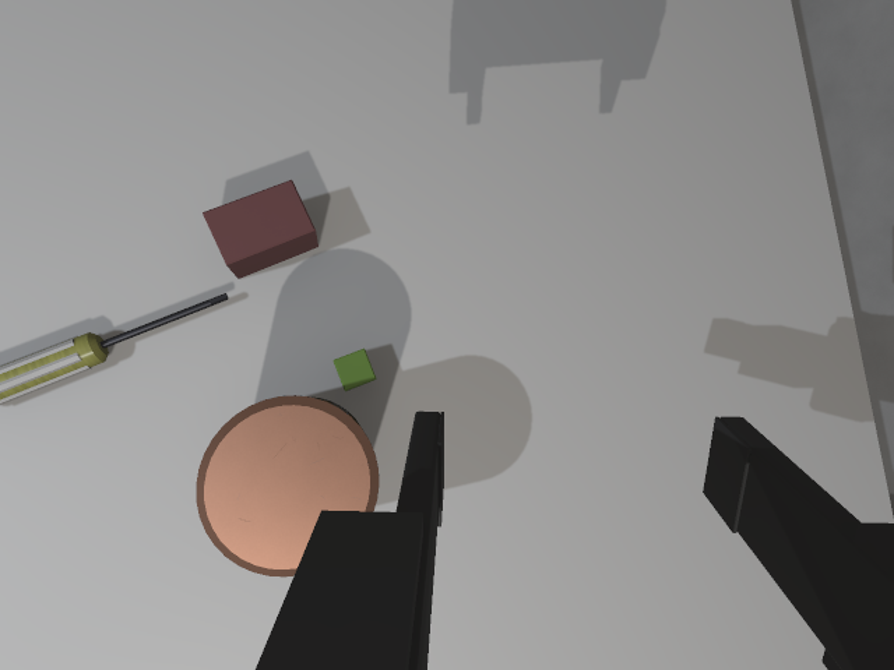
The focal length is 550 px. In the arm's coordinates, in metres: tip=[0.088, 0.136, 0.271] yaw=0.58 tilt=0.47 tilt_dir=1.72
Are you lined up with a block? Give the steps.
Block: at (354, 370)
Spot straight below the gripper: (432, 420)
Gap right in the picture ≈ -0.050 m
Gap up in the picture ≈ 0.029 m
Picture right, in the arm's axes = (cos(yaw), sin(yaw)) = (cos(0.58), sin(0.58)) = (0.836, 0.548)
Picture up, in the arm's axes = (-sin(yaw), cos(yaw)) = (-0.548, 0.836)
Move = gap right × picture right + gap up × picture up = -0.050 × (0.836, 0.548) + 0.029 × (-0.548, 0.836) = (-0.058, -0.003) m
Goal = tip + move = (0.088, 0.136) + (-0.058, -0.003) = (0.030, 0.133) m
Length of the move = √((-0.058)² + (-0.003)²) = 0.058 m
Lined up (within 0.02 m)? 0.058 ≥ 0.02, so no
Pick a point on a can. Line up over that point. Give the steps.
Can: at (282, 479)
Spot straight below the gripper: (432, 420)
Gap right in the picture ≈ -0.079 m
Gap up in the picture ≈ -0.021 m
Picture right, in the arm's axes = (cos(yaw), sin(yaw)) = (cos(0.58), sin(0.58)) = (0.836, 0.548)
Picture up, in the arm's axes = (-sin(yaw), cos(yaw)) = (-0.548, 0.836)
Move = gap right × picture right + gap up × picture up = -0.079 × (0.836, 0.548) + (-0.021) × (-0.548, 0.836) = (-0.055, -0.061) m
Goal = tip + move = (0.088, 0.136) + (-0.055, -0.061) = (0.033, 0.075) m
Length of the move = √((-0.055)² + (-0.061)²) = 0.082 m
Lined up before moving (within 0.02 m)? 0.082 ≥ 0.02, so no
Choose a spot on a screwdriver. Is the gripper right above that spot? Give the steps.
Screwdriver: at (73, 356)
Spot straight below the gripper: (432, 420)
Gap right in the picture ≈ -0.202 m
Gap up in the picture ≈ 0.032 m
Picture right, in the arm's axes = (cos(yaw), sin(yaw)) = (cos(0.58), sin(0.58)) = (0.836, 0.548)
Picture up, in the arm's axes = (-sin(yaw), cos(yaw)) = (-0.548, 0.836)
Move = gap right × picture right + gap up × picture up = -0.202 × (0.836, 0.548) + 0.032 × (-0.548, 0.836) = (-0.186, -0.084) m
Goal = tip + move = (0.088, 0.136) + (-0.186, -0.084) = (-0.098, 0.052) m
Length of the move = √((-0.186)² + (-0.084)²) = 0.204 m
Lined up (within 0.02 m)? 0.204 ≥ 0.02, so no
